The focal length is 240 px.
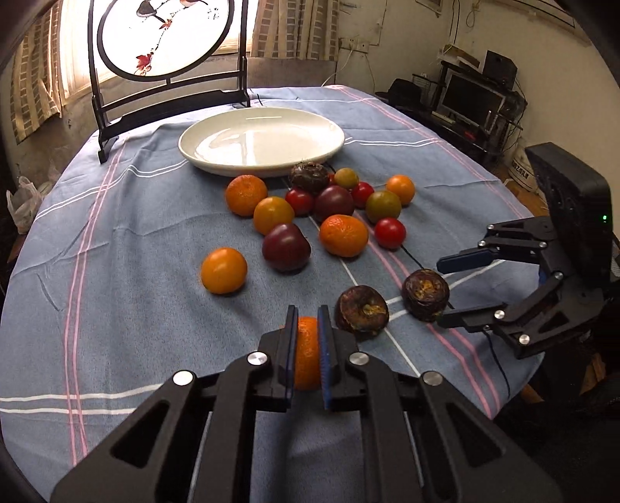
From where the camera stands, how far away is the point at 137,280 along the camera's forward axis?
0.170 meters

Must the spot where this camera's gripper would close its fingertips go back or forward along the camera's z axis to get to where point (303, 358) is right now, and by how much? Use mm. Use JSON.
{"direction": "back", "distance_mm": 20}

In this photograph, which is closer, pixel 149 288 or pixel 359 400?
pixel 359 400

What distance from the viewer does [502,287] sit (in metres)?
0.200

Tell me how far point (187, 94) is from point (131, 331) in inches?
47.02

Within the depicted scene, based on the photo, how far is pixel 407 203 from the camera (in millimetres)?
282

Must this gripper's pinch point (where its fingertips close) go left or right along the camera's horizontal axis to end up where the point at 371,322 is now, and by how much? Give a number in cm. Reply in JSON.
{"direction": "right", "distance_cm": 4.5}

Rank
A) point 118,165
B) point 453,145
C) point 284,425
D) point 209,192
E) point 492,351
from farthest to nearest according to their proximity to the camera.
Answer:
point 453,145
point 118,165
point 209,192
point 492,351
point 284,425

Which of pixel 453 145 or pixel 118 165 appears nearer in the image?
pixel 118 165

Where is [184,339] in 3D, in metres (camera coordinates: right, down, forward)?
(-0.088, 0.061, 0.148)

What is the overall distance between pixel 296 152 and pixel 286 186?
3.30 inches

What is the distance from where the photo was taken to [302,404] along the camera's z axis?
0.125 metres

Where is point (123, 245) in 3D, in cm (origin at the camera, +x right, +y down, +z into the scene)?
(-18.4, -0.9, 18.8)

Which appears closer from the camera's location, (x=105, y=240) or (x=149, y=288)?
(x=149, y=288)

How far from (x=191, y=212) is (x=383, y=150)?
1.109 ft

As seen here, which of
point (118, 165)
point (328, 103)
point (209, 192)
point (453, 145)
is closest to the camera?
point (209, 192)

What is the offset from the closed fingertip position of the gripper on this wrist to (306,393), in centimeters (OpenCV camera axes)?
(0.0, 5.2, 0.0)

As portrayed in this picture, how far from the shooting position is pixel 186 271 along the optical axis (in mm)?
186

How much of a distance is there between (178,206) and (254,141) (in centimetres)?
17.9

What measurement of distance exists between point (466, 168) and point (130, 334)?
22.54 inches

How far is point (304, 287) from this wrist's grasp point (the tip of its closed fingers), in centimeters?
6.0

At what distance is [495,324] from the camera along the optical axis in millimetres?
115

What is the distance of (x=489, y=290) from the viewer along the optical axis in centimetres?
19.6

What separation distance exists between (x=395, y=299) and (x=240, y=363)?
15.0 cm

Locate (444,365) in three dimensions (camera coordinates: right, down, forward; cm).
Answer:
(10.4, 8.3, 14.3)

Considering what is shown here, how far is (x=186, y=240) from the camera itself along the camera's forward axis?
208 mm

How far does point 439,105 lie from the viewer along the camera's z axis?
1.225 m
